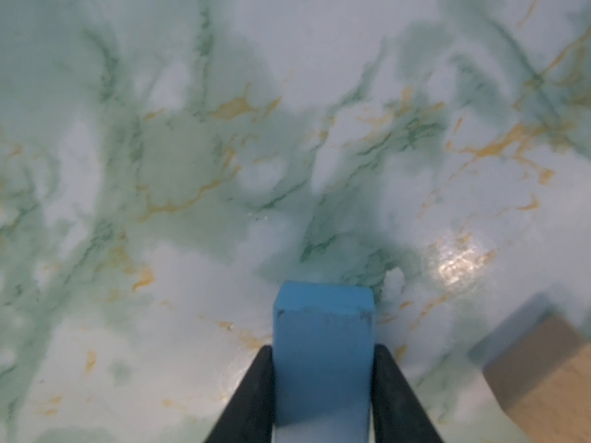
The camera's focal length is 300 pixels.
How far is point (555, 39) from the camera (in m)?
0.079
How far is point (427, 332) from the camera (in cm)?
9.4
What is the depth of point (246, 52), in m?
0.085
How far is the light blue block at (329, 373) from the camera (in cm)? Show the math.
True size ≈ 2.5 cm
Endpoints: (275, 373), (371, 373)
Apparent size = 371 - 275 = 96 px
Depth = focal length × true size / apparent size = 300 × 2.5 / 96 = 7.8 cm
